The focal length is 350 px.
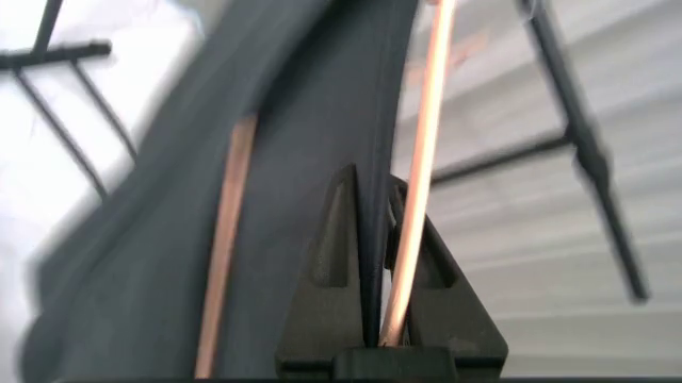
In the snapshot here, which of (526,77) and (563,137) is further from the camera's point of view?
(526,77)

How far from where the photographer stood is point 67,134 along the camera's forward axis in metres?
0.979

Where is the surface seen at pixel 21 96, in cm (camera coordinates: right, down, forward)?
(-86.4, -26.3, 92.6)

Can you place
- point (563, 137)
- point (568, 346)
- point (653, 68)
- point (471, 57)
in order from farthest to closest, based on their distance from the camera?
point (568, 346) > point (471, 57) > point (653, 68) > point (563, 137)

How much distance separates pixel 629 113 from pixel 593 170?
57.2cm

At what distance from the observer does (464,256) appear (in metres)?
1.233

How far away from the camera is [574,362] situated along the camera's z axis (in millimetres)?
1170

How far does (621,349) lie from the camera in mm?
1086

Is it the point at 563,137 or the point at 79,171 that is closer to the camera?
the point at 563,137

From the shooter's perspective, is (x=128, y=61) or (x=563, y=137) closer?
(x=563, y=137)

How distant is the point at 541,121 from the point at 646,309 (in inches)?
25.40

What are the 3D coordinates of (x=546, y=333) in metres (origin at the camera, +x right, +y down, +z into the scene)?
(0.720, 0.491, 1.187)

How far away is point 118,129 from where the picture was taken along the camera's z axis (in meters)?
1.085

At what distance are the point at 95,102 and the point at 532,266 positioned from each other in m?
1.485

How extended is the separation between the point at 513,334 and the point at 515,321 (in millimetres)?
60

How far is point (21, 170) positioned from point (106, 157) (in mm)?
198

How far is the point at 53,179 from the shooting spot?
0.933 metres

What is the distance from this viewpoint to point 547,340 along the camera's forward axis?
1.195m

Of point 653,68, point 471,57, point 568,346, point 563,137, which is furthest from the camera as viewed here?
point 568,346

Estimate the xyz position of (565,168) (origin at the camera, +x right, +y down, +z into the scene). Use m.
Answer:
(0.633, -0.067, 0.956)

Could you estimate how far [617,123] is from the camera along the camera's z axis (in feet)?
2.793

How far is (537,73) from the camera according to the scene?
87.4 cm

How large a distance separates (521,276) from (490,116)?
55.4 cm
